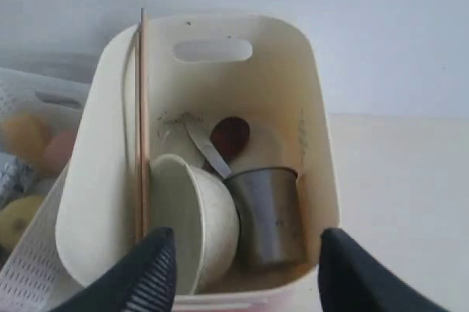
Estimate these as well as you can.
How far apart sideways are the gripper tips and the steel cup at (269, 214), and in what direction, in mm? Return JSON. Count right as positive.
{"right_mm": 20}
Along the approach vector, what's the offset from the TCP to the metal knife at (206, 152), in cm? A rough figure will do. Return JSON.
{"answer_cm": 29}
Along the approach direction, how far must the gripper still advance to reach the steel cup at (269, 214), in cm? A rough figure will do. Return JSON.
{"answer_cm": 18}
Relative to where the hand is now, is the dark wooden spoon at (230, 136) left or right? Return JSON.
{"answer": "left"}
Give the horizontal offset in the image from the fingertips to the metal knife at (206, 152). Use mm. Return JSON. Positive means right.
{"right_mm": -41}
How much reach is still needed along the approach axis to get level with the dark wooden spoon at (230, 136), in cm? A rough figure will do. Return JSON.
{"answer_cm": 29}
